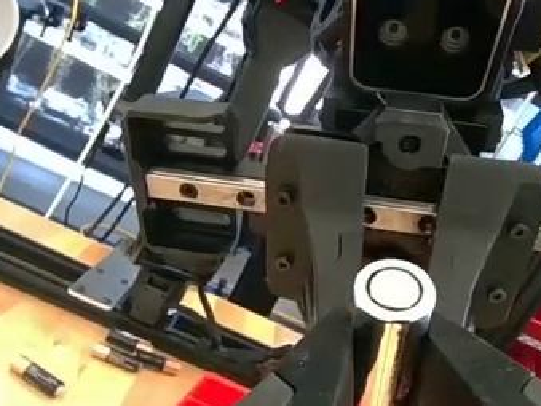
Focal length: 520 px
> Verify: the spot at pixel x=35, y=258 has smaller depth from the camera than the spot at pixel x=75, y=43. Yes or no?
Yes
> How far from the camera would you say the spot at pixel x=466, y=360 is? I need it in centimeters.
7.5 cm
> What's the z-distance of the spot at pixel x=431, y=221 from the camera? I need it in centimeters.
15.8 cm
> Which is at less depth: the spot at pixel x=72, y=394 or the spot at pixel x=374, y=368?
The spot at pixel x=374, y=368
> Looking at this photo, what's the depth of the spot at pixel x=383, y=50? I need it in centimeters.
16.4 cm
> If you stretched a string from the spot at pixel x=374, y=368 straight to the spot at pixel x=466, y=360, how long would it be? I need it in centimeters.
2.0 cm
